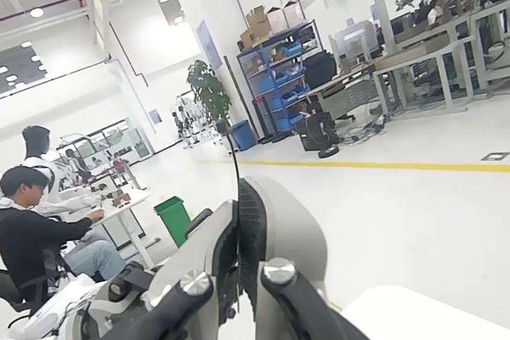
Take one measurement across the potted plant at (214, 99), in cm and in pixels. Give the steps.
True size ≈ 118.8 cm
Edge pixels: (191, 64), (227, 119)
Apparent size = sqrt((227 - 191)^2 + (119 - 64)^2) = 66 px
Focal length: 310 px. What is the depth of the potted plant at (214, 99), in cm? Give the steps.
Depth = focal length * true size / apparent size = 310 * 118.8 / 66 = 558.0 cm
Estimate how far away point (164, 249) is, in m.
2.990
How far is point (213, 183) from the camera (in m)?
4.429
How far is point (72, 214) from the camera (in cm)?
248.5
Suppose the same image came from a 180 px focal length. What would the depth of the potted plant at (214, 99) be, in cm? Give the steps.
Depth = focal length * true size / apparent size = 180 * 118.8 / 66 = 324.0 cm
